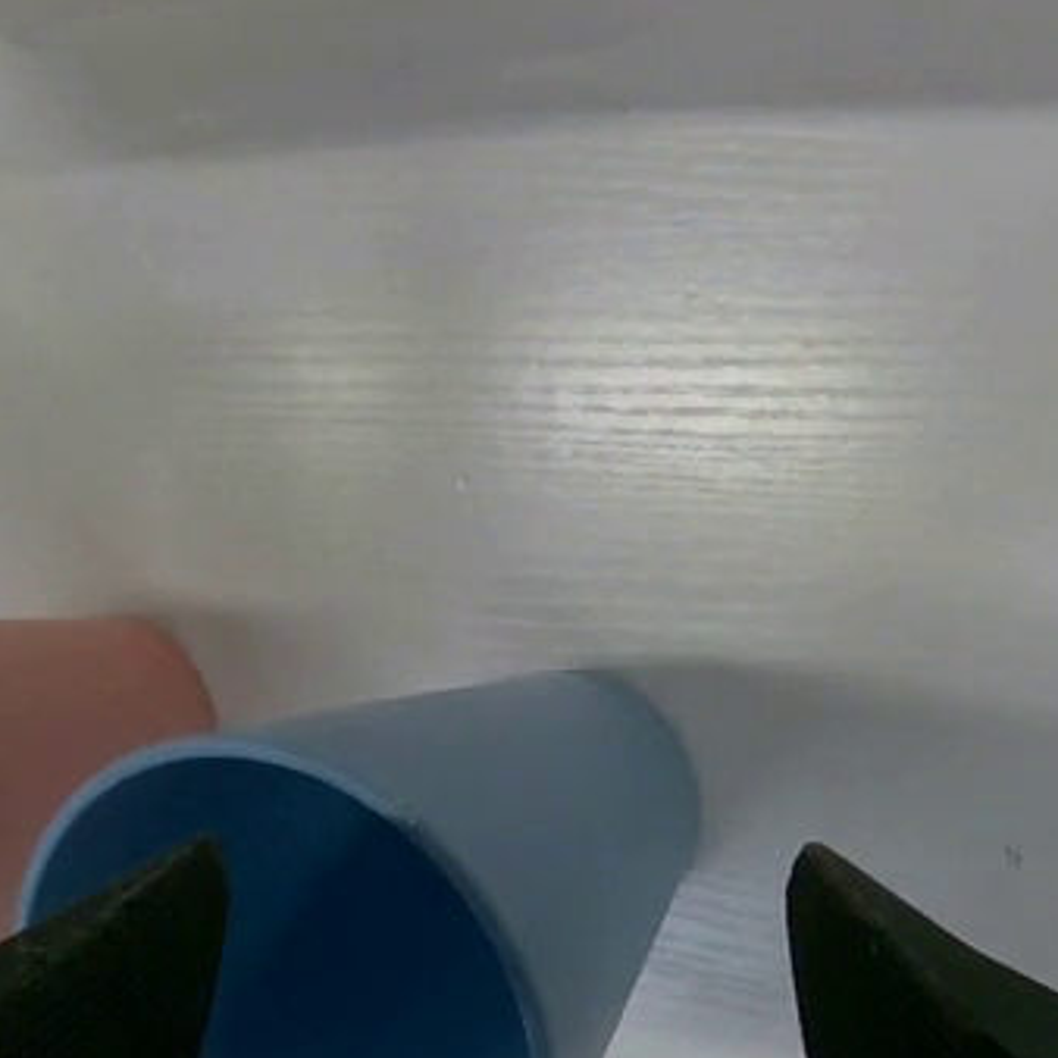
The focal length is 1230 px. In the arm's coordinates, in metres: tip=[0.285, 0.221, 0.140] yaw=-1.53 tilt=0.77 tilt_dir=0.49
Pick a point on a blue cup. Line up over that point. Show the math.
Blue cup: at (455, 862)
Spot straight below the gripper: (511, 861)
Gap right in the picture ≈ -0.006 m
Gap up in the picture ≈ -0.001 m
Picture right, in the arm's axes = (cos(yaw), sin(yaw)) = (cos(-1.53), sin(-1.53)) = (0.041, -0.999)
Picture up, in the arm's axes = (-sin(yaw), cos(yaw)) = (0.999, 0.041)
Move = gap right × picture right + gap up × picture up = -0.006 × (0.041, -0.999) + (-0.001) × (0.999, 0.041) = (-0.001, 0.006) m
Goal = tip + move = (0.285, 0.221) + (-0.001, 0.006) = (0.284, 0.227) m
Distance to move = √((-0.001)² + 0.006²) = 0.006 m
Lined up already (within 0.02 m)? 0.006 < 0.02, so yes
